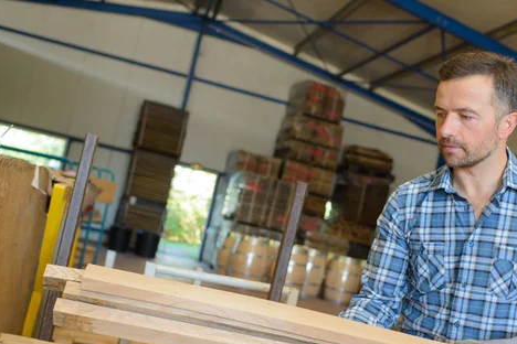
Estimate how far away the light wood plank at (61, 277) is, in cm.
164.5
